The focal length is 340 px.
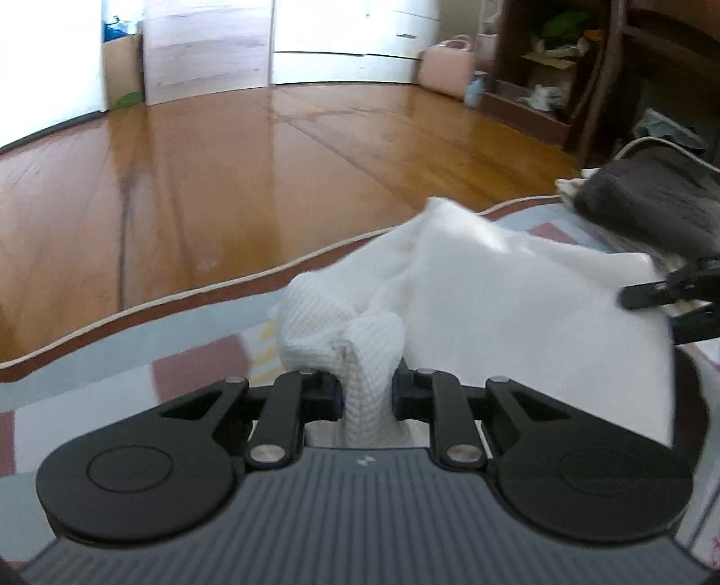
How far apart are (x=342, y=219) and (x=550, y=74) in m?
1.128

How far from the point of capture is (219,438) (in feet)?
0.226

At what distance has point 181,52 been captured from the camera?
75.2cm

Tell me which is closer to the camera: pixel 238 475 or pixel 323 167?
pixel 238 475

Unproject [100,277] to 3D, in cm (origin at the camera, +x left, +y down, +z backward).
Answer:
(26.2, -1.9, -25.5)

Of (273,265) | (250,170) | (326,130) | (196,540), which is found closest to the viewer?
(196,540)

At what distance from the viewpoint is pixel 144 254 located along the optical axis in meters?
0.287

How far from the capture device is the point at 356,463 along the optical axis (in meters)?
0.062

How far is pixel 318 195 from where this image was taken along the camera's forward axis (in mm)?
401

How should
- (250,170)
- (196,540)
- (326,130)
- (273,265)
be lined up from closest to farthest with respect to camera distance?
(196,540) < (273,265) < (250,170) < (326,130)

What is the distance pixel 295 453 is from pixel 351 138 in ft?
2.029

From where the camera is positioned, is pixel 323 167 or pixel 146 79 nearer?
pixel 323 167

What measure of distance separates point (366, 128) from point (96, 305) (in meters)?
0.609

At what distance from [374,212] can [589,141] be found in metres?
0.816

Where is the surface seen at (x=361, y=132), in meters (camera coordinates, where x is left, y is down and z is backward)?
(0.007, -0.331, -0.622)

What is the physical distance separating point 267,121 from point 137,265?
499 mm

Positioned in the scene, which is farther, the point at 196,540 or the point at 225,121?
the point at 225,121

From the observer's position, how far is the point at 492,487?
0.053 metres

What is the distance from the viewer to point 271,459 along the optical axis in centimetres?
6.1

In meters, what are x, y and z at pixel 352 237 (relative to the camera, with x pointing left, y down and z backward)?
(0.013, -0.060, -0.337)

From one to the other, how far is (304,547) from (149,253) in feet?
1.099

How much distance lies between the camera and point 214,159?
0.467 meters

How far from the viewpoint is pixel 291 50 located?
0.931 meters
